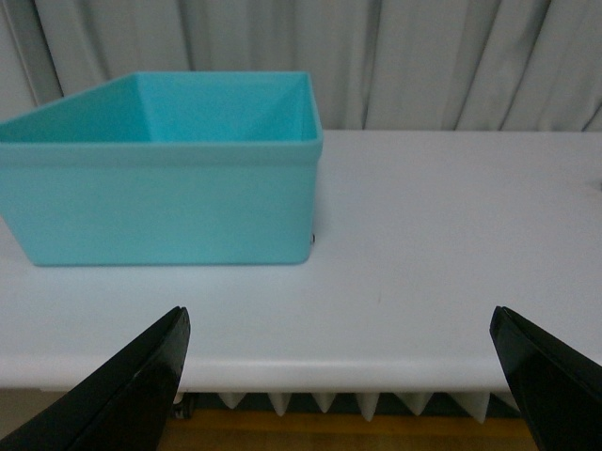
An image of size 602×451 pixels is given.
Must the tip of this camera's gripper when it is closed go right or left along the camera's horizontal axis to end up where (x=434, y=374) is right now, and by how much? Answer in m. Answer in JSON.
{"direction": "right", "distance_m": 0.081}

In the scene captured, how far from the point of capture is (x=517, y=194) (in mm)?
495

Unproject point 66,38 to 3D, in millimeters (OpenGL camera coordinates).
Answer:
(-359, 294, -570)

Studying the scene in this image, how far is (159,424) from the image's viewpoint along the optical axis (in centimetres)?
8.4

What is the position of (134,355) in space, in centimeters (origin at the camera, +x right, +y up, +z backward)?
(-3.5, -2.6, -7.8)

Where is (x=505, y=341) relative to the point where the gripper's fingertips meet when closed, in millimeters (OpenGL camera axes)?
(43, -6, 8)

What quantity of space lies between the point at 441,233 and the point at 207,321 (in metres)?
0.255

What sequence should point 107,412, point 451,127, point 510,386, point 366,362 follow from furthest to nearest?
point 451,127, point 366,362, point 510,386, point 107,412

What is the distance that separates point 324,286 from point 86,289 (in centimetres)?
19.7

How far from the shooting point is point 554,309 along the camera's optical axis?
30.0 centimetres

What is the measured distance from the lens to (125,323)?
0.278 m

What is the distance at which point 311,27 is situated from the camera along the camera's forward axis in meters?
0.568

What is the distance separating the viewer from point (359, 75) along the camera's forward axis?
60.2cm

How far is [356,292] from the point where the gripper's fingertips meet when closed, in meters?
0.213

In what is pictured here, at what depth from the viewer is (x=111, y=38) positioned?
57.5cm

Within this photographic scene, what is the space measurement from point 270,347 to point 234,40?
0.497 metres

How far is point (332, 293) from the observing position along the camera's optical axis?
308 mm

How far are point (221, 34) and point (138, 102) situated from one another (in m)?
0.165

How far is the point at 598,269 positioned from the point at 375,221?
211 mm

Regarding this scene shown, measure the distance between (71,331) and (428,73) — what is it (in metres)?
0.591

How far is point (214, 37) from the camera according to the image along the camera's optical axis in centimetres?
57.3

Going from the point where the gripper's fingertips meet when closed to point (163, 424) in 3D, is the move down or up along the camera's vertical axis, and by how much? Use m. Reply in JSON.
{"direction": "down", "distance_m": 0.024}

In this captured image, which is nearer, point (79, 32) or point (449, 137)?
point (79, 32)

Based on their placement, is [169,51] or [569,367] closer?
[569,367]

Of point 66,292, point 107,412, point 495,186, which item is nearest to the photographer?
point 107,412

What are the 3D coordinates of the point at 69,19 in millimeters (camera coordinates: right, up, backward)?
(-344, 315, -553)

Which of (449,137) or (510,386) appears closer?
(510,386)
